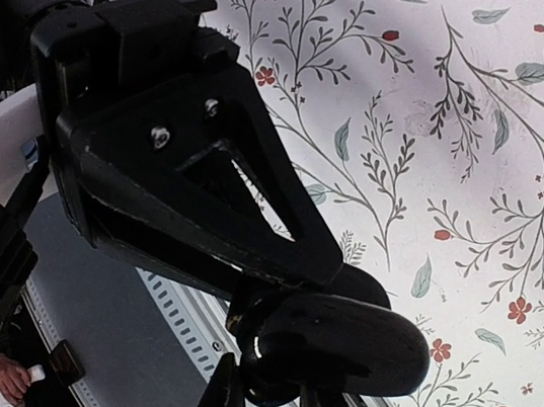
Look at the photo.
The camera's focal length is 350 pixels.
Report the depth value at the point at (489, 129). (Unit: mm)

about 178 millimetres

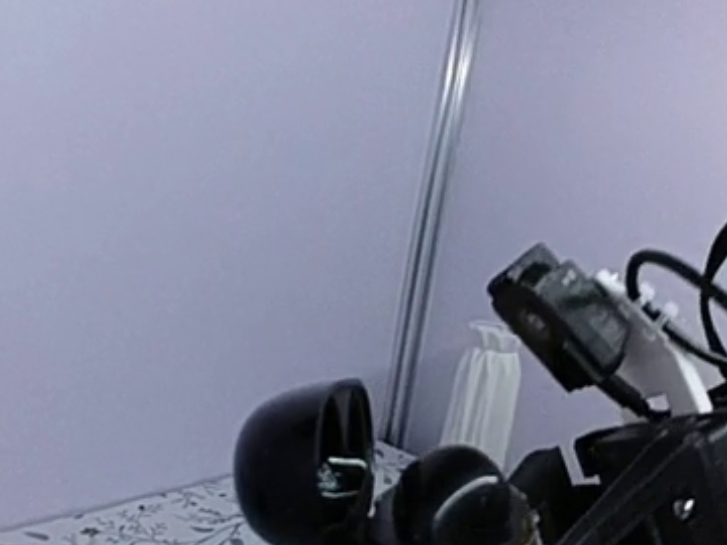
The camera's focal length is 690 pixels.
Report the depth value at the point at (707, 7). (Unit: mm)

about 745 millimetres

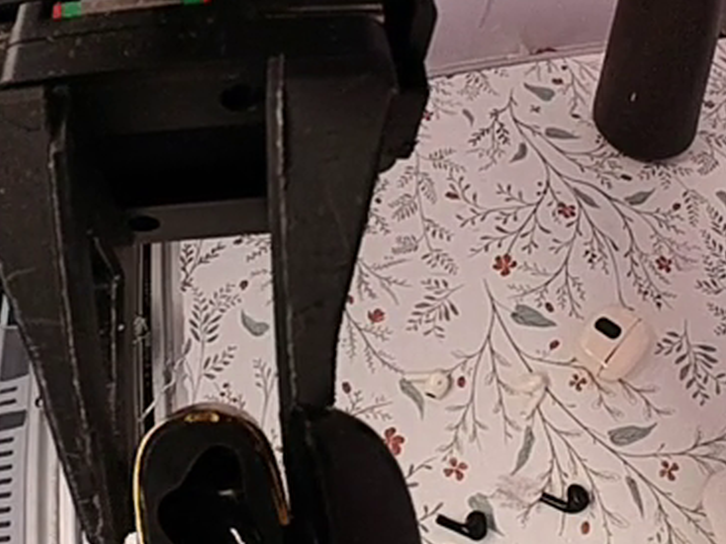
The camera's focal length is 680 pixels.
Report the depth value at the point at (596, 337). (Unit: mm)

about 432 millimetres

